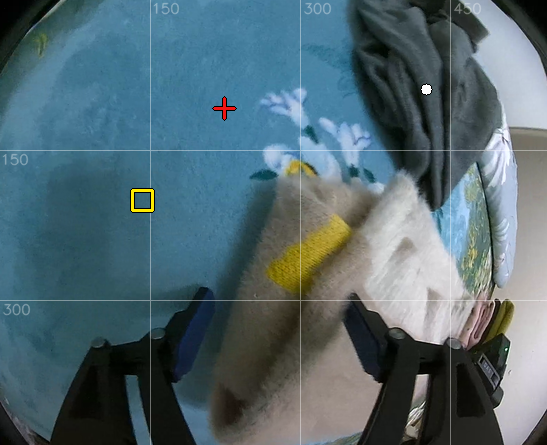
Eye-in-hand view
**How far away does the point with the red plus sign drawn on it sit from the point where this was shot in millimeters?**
Looks like 113 mm.

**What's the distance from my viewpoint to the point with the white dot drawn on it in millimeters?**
Around 133 mm.

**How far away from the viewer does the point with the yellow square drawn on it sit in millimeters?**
The depth is 103 mm.

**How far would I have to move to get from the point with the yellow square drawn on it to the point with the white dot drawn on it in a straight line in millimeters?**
About 244 mm apart.

